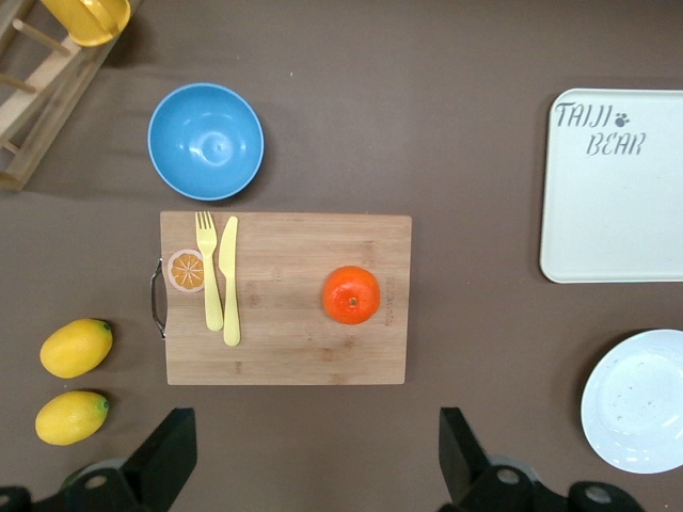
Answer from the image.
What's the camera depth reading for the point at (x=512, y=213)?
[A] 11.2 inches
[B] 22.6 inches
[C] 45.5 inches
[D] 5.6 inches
[B] 22.6 inches
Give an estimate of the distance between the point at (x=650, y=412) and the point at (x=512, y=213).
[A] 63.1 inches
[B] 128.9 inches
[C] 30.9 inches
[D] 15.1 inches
[D] 15.1 inches
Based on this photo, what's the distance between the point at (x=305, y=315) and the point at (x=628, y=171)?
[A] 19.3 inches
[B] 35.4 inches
[A] 19.3 inches
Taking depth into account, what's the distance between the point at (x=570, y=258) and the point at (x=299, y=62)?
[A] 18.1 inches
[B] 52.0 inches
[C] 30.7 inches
[A] 18.1 inches
